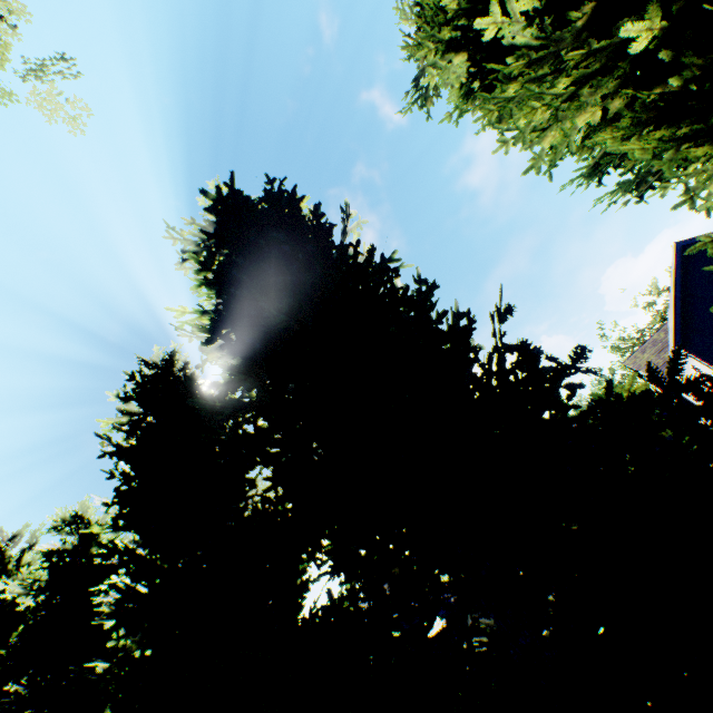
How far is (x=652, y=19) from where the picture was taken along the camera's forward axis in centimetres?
389

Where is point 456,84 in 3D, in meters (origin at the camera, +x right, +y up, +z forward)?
(1.91, 5.21, 6.81)

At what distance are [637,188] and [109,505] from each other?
35.2 ft

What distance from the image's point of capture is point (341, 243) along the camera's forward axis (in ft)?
19.4

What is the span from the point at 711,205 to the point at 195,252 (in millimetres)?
8206

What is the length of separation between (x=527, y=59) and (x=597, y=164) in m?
2.13

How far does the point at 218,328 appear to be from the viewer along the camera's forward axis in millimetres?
4480

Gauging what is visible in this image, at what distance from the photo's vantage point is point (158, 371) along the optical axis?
10445mm

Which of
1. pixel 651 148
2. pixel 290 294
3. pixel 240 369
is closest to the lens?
pixel 290 294

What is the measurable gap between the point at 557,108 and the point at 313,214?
12.6ft

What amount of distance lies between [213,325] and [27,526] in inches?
632

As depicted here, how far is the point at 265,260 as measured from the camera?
5535 mm

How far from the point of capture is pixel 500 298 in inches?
98.5

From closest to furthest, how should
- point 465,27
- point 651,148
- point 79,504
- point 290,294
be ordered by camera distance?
point 290,294, point 651,148, point 465,27, point 79,504

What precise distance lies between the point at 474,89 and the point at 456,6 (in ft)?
4.48

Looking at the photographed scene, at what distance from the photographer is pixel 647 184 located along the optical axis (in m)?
5.61

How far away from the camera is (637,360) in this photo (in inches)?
1344

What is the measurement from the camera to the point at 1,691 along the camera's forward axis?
10242 mm

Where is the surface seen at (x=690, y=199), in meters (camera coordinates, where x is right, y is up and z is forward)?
(5.09, 2.39, 5.43)

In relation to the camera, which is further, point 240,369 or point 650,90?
point 650,90

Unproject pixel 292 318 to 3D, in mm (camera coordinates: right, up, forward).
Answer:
(-637, 382, 3543)

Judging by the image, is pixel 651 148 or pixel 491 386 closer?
pixel 491 386

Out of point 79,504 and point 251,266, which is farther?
point 79,504
